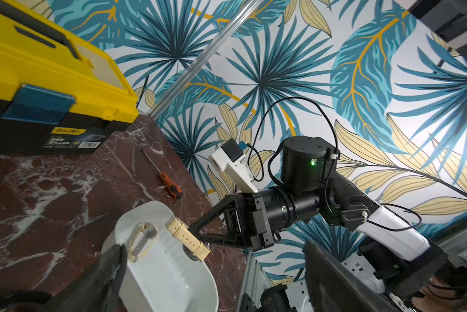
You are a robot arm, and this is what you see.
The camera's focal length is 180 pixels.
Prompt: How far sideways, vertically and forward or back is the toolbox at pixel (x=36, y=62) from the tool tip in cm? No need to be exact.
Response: Left 23cm, up 7cm, forward 19cm.

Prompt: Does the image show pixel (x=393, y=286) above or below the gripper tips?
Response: Below.

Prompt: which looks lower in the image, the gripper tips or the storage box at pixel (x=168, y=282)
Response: The storage box at pixel (x=168, y=282).

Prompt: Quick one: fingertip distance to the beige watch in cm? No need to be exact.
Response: Roughly 15cm.

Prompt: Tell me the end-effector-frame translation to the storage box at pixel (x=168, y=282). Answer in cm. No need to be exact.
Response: Left 10cm, down 33cm, forward 16cm.

